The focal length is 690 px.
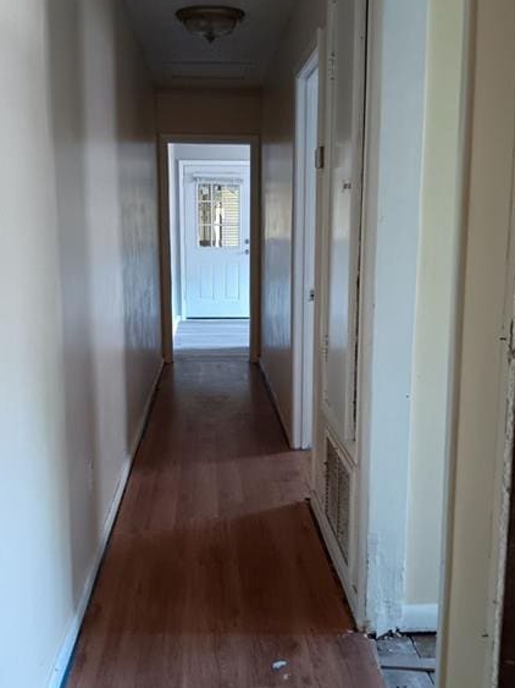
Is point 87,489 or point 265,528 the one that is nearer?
point 87,489

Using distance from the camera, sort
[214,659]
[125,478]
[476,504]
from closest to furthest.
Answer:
[476,504] → [214,659] → [125,478]

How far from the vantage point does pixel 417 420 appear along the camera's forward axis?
6.98ft

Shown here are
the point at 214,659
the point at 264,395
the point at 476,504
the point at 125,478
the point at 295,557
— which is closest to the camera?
the point at 476,504

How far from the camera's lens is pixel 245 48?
14.8 feet

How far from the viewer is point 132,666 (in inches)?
78.6

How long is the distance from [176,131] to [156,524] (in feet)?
12.5

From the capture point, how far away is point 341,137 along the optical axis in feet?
7.84

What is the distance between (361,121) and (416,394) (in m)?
0.83

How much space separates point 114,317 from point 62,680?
159 cm

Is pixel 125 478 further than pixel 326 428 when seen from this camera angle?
Yes

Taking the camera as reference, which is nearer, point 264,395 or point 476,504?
point 476,504

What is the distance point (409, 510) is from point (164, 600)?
0.89 m

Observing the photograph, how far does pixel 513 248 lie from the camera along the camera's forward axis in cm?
109

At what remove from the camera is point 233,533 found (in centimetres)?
286

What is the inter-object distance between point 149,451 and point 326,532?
1407 mm

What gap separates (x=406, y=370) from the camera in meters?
2.09

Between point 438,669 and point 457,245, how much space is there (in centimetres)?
88

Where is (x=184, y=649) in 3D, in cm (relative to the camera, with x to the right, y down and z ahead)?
(-22, 93, 208)

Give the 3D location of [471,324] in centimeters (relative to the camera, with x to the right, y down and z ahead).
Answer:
(39, -3, 127)

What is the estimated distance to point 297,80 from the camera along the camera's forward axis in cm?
353

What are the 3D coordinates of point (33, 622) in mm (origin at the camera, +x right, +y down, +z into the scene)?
(-542, 673, 1648)

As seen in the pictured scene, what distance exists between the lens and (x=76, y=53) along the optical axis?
7.51ft
